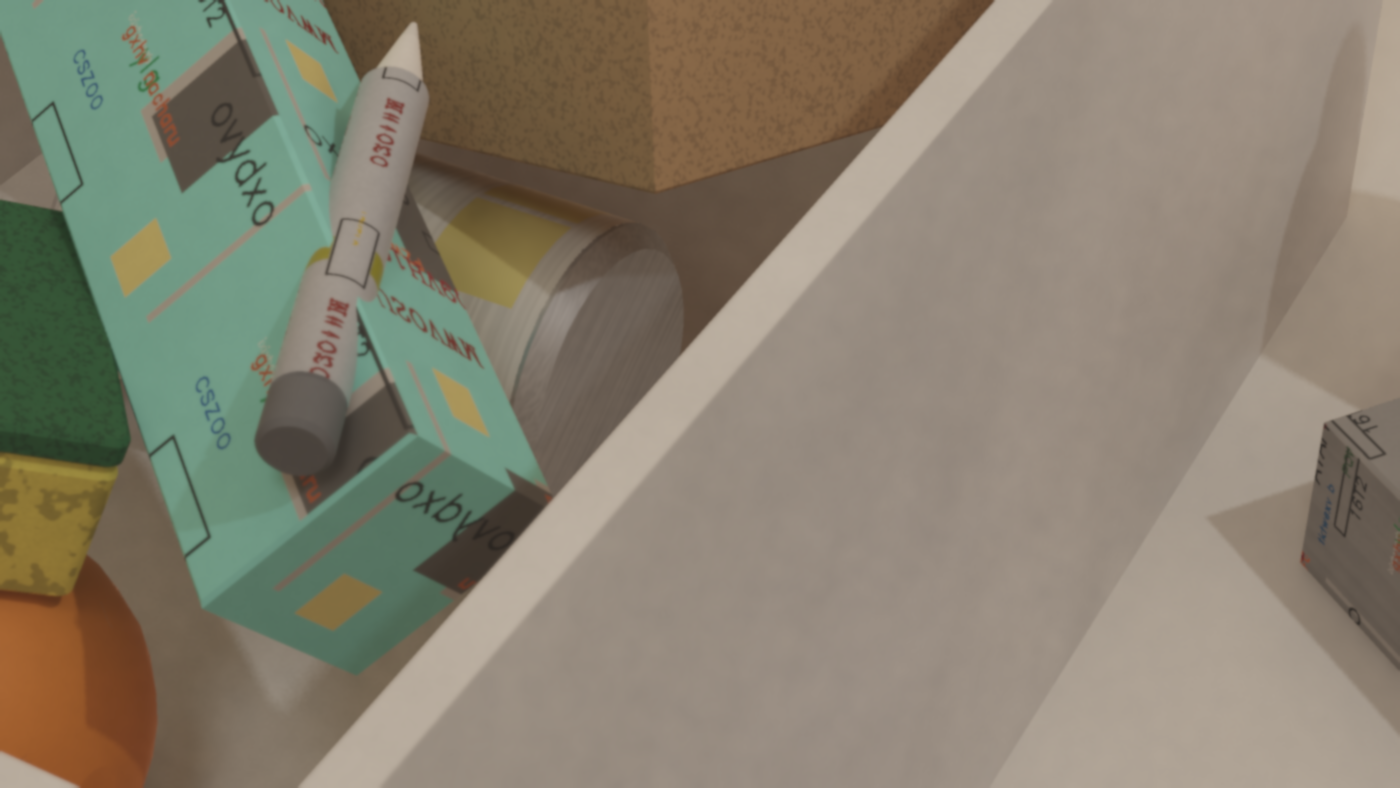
Input: Does the camera see the surface at x=531, y=337 at a greater distance than the surface at x=433, y=356?
Output: yep
Input: How far away from the viewer does the marker seen at x=345, y=267 sit?
Output: approximately 41.7cm
Input: what is distance of the surface at x=251, y=430 to the camera
Output: approximately 41.5cm
